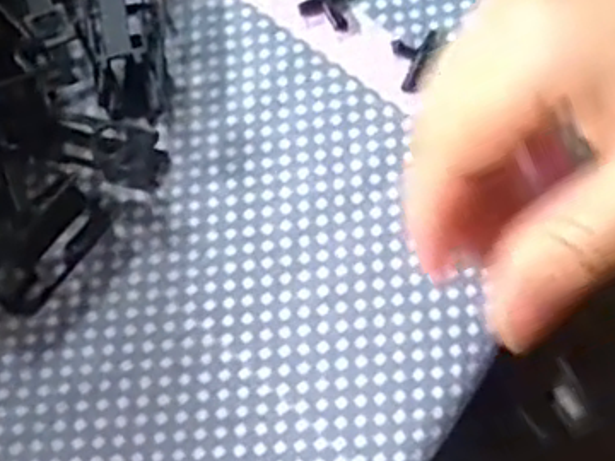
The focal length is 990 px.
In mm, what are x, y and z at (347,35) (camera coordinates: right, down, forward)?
(12, -60, 302)

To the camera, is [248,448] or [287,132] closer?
[248,448]

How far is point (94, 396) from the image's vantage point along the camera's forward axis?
0.864ft

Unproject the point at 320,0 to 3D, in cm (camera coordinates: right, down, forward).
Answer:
(0.4, -7.1, 30.4)

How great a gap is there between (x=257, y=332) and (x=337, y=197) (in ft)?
0.150

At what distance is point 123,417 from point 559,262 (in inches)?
4.67

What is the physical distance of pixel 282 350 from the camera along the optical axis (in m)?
0.270

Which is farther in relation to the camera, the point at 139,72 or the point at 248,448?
the point at 139,72

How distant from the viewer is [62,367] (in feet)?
0.870

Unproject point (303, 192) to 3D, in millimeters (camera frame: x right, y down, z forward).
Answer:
(-1, -11, 286)

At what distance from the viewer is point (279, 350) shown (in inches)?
10.62

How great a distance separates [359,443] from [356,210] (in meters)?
0.065

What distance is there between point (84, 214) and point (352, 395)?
0.298ft

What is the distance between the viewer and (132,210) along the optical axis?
0.282m

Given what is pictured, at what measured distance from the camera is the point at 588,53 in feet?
0.693

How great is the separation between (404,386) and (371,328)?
18mm

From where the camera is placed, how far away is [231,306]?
273mm

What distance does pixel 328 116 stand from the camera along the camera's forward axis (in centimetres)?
29.4

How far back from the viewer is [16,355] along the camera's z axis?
265 mm

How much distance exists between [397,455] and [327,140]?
0.299 ft
